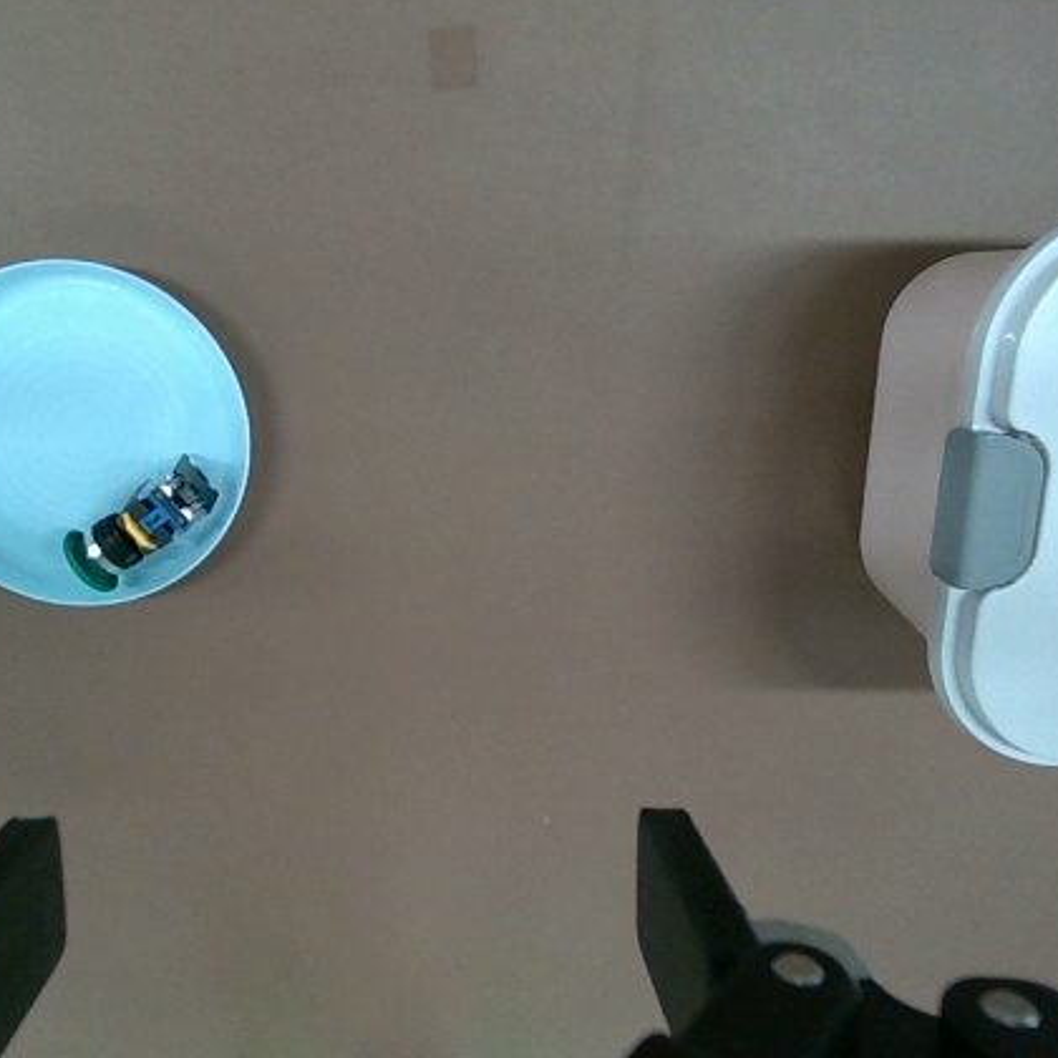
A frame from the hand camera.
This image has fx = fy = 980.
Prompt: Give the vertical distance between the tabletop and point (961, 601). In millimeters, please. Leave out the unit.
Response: 147

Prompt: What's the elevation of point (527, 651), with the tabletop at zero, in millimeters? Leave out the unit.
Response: 0

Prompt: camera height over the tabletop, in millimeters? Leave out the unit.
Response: 517

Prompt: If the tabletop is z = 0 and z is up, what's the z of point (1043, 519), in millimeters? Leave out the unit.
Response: 153

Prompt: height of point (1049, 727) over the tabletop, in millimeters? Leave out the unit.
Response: 151

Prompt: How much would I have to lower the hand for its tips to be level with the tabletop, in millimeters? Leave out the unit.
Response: 374

